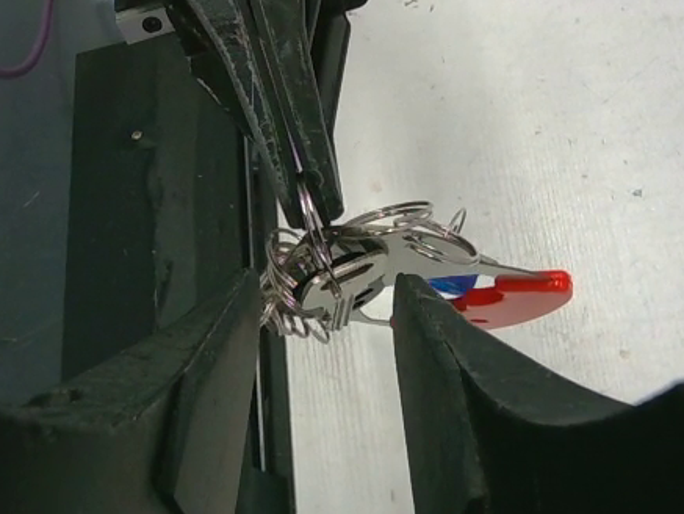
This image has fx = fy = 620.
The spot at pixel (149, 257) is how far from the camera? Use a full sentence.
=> In this image, the depth of the spot at pixel (149, 257) is roughly 16.6 in.
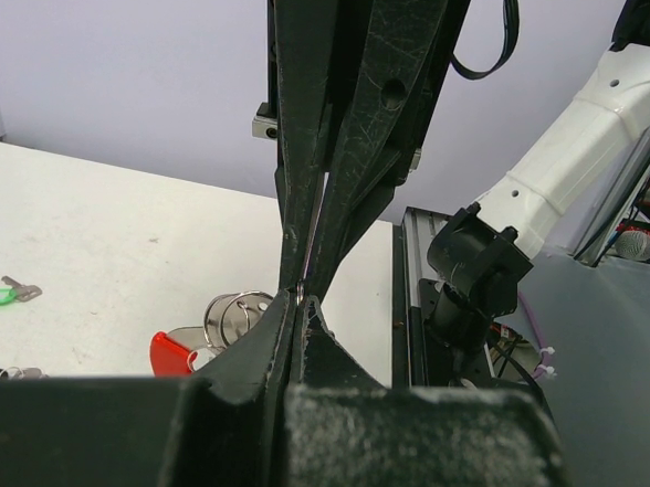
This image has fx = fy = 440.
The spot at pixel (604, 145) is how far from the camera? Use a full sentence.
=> In this image, the depth of the spot at pixel (604, 145) is roughly 14.9 in.
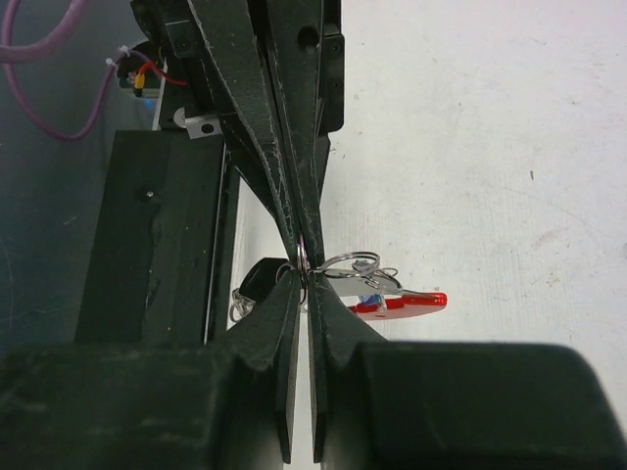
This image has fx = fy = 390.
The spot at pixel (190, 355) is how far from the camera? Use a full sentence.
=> In this image, the depth of the spot at pixel (190, 355) is roughly 1.3 in.
